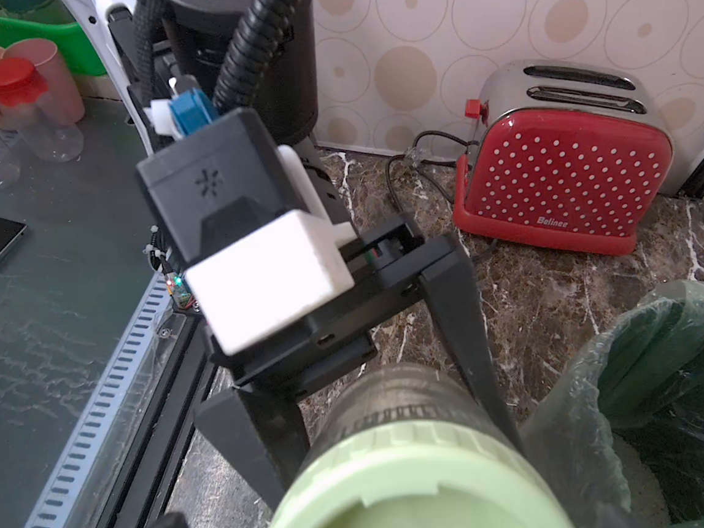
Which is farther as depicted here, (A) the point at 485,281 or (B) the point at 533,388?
(A) the point at 485,281

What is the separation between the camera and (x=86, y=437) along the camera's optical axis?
48.1 centimetres

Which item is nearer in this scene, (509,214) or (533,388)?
(533,388)

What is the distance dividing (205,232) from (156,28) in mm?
98

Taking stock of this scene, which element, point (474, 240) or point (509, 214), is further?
point (474, 240)

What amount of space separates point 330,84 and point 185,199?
2.290ft

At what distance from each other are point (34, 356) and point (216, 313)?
583 millimetres

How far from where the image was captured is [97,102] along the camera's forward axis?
0.834 metres

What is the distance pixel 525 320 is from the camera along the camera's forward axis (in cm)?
54.8

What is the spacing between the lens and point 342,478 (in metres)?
0.075

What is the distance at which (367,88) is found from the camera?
72.8 cm

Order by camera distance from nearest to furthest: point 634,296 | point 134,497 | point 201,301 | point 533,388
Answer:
point 201,301
point 134,497
point 533,388
point 634,296

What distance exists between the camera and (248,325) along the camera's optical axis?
0.093m

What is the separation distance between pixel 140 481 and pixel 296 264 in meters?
0.473

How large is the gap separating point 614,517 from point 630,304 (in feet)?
1.943

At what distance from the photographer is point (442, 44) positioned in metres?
0.646

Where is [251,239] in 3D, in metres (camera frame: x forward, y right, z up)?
(0.094, -0.022, 0.005)

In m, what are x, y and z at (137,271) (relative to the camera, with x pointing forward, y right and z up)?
(0.611, -0.298, -0.013)

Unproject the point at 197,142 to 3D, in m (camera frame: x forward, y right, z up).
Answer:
(0.096, -0.033, 0.025)

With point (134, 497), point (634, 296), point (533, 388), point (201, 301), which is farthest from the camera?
point (634, 296)

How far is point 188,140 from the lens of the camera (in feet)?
0.316

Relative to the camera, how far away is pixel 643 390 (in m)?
0.349

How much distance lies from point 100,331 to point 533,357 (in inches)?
22.19
